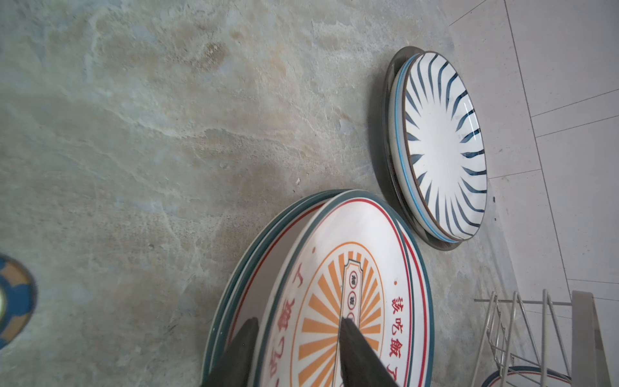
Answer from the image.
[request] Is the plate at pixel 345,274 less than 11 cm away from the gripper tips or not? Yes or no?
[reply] yes
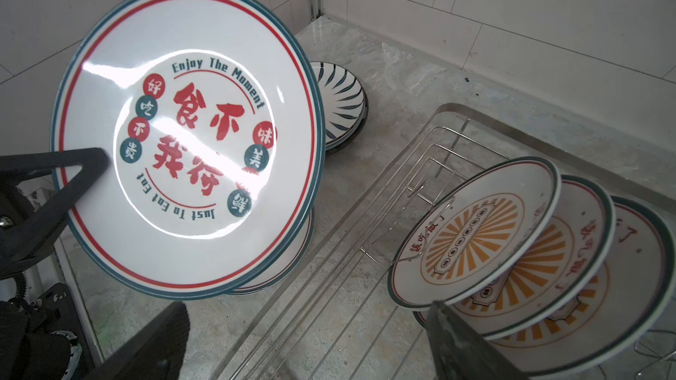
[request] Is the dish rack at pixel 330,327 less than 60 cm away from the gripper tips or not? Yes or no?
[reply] yes
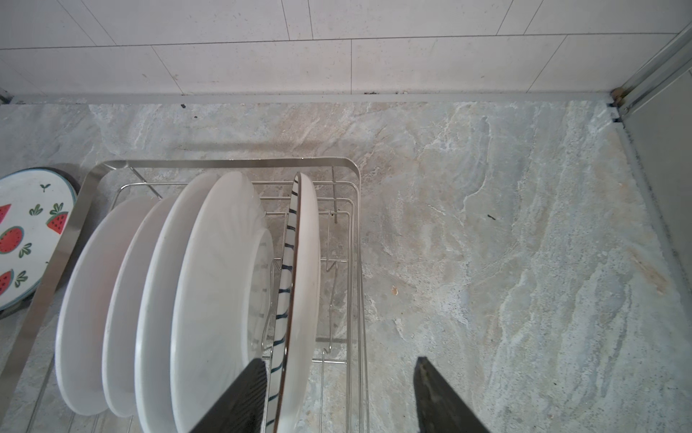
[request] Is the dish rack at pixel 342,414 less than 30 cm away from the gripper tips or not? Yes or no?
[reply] yes
